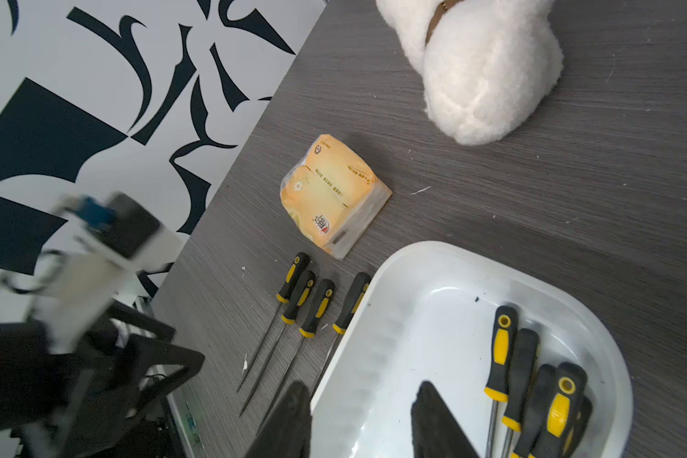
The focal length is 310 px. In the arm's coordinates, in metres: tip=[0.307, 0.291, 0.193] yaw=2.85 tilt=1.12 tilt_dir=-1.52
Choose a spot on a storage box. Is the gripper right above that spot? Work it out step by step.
Storage box: at (419, 323)
Going straight down, the gripper lands at: (500, 412)
Error right in the picture: about -0.056 m
Error up in the picture: about 0.062 m
Picture right, in the arm's axes = (cos(yaw), sin(yaw)) = (cos(2.85), sin(2.85)) = (-0.958, 0.287)
Picture up, in the arm's axes = (-sin(yaw), cos(yaw)) = (-0.287, -0.958)
Move = error right * picture right + error up * picture up = -0.056 * (-0.958, 0.287) + 0.062 * (-0.287, -0.958) = (0.036, -0.075) m
Goal = tip + move = (0.307, 0.291) + (0.036, -0.075) = (0.343, 0.216) m
Distance to move = sqrt(0.036^2 + (-0.075)^2) = 0.083 m
Lined up (within 0.02 m)? 0.083 >= 0.02, so no
